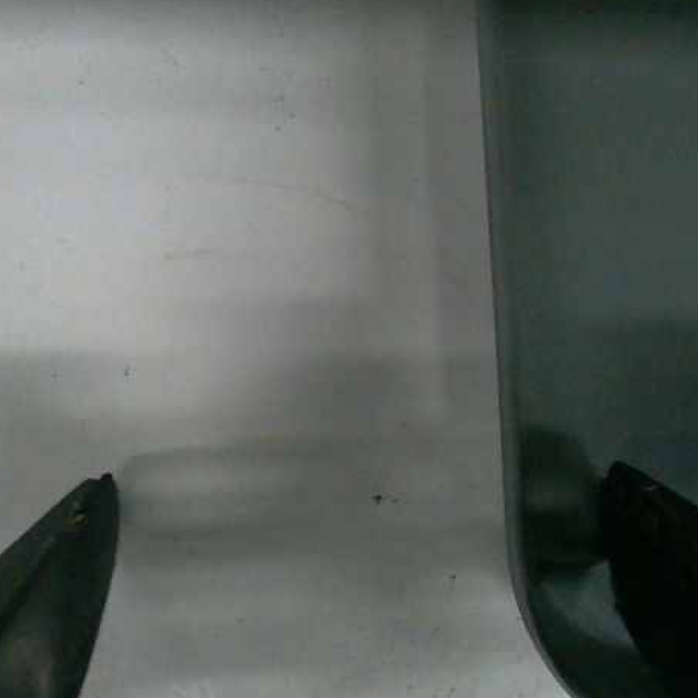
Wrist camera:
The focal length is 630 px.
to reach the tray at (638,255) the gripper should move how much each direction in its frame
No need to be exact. About 5 cm to the right, 3 cm up and 3 cm forward.
